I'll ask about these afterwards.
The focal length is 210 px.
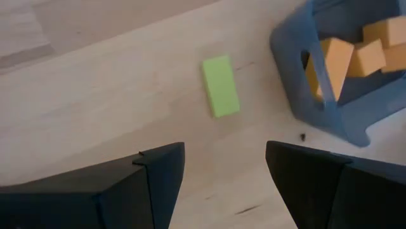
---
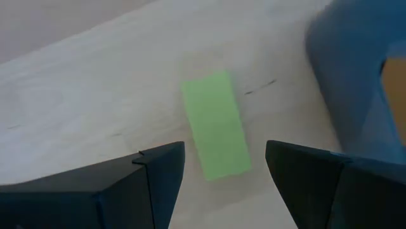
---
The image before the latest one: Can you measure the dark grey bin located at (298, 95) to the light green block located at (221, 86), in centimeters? The light green block located at (221, 86) lies at a distance from the dark grey bin located at (298, 95) of about 8.5 cm.
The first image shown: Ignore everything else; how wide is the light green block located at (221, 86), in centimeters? The width across the light green block located at (221, 86) works out to 3.2 cm.
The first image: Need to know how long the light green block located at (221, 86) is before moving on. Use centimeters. The estimate for the length of the light green block located at (221, 86) is 6.1 cm.
